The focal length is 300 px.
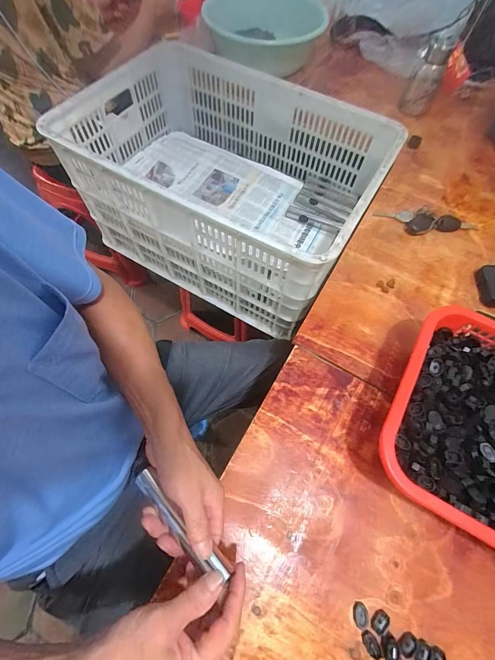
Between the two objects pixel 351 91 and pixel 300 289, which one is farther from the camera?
pixel 351 91

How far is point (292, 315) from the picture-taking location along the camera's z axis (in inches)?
23.81

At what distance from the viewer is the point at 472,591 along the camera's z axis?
0.343 m

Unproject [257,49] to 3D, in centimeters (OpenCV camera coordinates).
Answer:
(2.2, -63.1, 66.5)

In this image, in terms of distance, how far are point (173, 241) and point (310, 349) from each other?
1.191 feet

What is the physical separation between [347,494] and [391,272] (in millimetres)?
364

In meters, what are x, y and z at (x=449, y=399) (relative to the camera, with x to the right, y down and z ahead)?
(0.247, 0.085, 0.361)

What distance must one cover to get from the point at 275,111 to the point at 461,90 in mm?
433

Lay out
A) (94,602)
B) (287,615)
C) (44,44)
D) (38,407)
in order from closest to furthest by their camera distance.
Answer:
(38,407) < (287,615) < (94,602) < (44,44)

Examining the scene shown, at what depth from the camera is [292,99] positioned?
64.4 cm

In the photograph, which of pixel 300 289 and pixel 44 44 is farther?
pixel 44 44

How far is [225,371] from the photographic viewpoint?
1.972 ft

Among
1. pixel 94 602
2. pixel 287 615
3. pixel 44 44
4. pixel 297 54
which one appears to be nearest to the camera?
pixel 287 615

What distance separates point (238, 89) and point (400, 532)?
0.855m

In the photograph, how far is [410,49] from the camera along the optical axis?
0.745 metres

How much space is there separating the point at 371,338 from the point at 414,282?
0.136 m

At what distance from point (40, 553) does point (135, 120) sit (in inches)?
32.15

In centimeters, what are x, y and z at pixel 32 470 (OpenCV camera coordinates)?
(-18.0, 11.8, 24.8)

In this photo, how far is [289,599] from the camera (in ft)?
1.093

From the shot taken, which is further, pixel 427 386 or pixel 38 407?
pixel 427 386

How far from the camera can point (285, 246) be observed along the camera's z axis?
1.444 feet

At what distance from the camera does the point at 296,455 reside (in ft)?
1.302

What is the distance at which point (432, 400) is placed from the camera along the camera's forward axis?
0.361 metres
